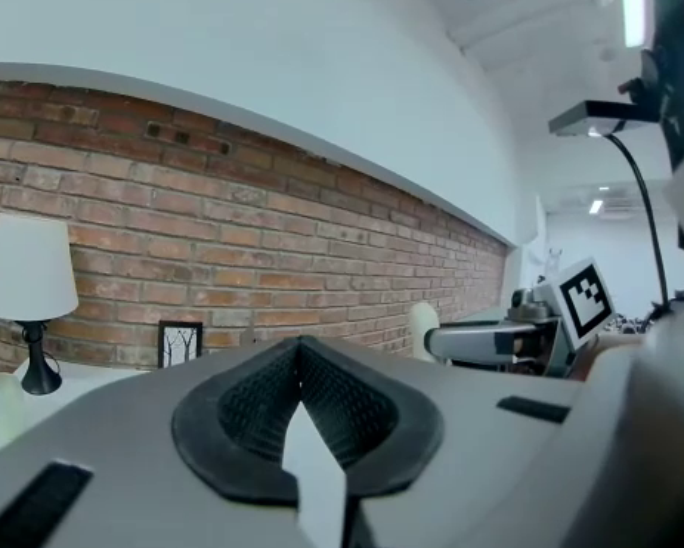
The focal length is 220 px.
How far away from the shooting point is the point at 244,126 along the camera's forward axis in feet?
1.460

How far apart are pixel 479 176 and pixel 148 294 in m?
1.780

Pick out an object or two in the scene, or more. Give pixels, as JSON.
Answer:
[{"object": "lamp", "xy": [27, 290]}]

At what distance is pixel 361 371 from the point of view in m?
0.083

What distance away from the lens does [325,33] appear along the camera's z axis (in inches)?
17.88

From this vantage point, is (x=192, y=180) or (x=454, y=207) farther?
(x=454, y=207)

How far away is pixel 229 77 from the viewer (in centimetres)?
32.8

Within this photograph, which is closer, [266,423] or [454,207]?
[266,423]

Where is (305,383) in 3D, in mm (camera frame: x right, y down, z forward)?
(-16, 54, 104)

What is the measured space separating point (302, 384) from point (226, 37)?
2.176 feet

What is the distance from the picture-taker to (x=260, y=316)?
0.627 m

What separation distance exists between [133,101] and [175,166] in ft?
0.691

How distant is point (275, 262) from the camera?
2.068 feet

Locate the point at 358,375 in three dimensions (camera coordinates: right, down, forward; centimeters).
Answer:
(0.7, 3.7, 8.0)

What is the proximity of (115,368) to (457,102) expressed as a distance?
1.954m

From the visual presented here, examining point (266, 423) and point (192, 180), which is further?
point (192, 180)

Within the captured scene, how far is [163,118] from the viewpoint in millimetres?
350

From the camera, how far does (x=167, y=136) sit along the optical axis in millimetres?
371
